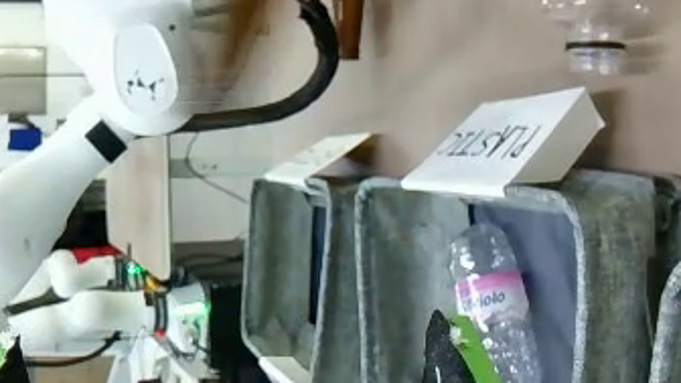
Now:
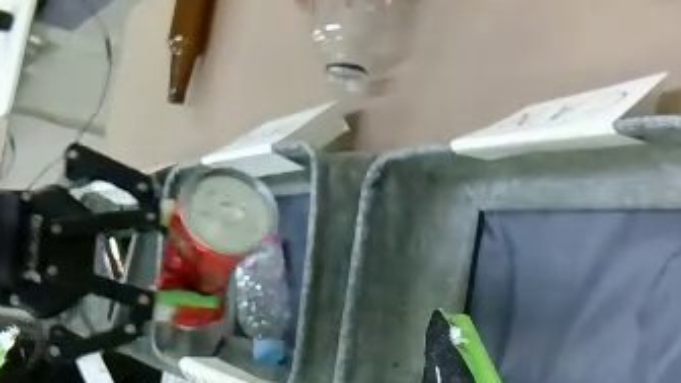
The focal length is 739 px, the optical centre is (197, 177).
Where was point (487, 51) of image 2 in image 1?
out of view
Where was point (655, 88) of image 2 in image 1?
out of view
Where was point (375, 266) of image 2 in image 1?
out of view
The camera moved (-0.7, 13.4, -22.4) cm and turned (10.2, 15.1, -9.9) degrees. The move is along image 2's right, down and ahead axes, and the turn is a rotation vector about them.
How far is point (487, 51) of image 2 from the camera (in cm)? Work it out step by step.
Match in image 1: out of view, so can't triangulate
Estimated depth ≈ 59.0 cm
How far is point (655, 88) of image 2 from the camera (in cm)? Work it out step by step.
Match in image 1: out of view, so can't triangulate
Estimated depth ≈ 39.8 cm
